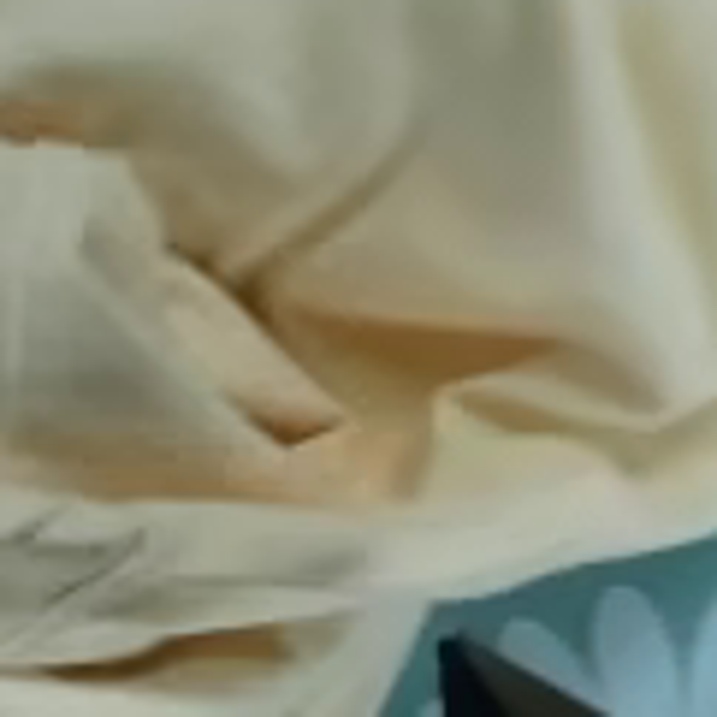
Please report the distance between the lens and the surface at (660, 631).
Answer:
about 0.284 m
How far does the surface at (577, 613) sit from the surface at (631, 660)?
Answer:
about 0.015 m
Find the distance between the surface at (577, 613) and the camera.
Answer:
about 0.281 m
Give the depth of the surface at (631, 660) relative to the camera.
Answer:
about 0.284 m
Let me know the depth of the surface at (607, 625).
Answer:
about 0.283 m
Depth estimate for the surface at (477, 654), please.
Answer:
about 0.190 m
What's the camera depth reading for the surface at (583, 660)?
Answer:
about 0.283 m
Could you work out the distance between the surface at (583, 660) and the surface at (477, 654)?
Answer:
about 0.100 m
